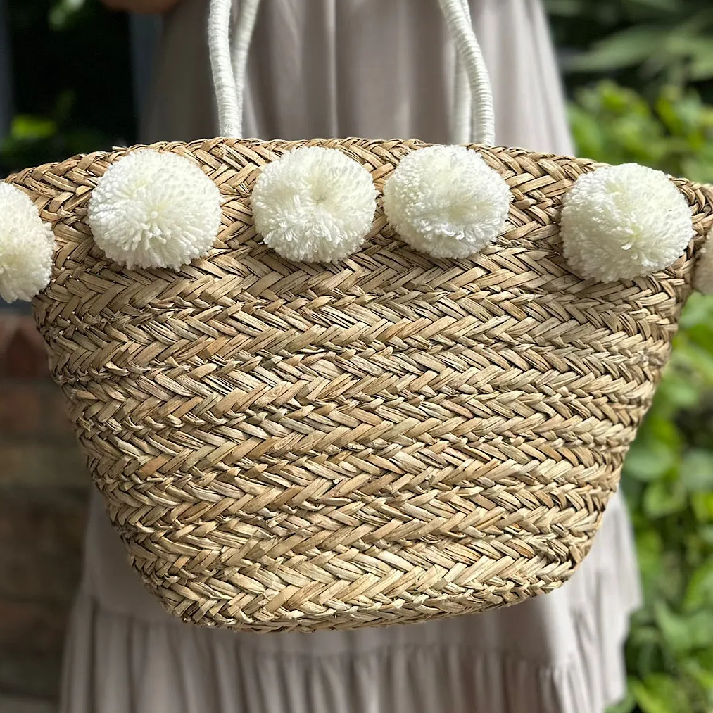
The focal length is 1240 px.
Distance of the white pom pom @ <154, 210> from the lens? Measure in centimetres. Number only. 68.3
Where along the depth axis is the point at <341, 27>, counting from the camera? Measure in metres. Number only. 0.916
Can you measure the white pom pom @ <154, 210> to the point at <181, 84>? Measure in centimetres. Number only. 30.1
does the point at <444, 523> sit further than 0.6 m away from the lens Yes.
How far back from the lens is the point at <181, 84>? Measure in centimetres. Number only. 96.3
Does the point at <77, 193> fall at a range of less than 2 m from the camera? Yes.
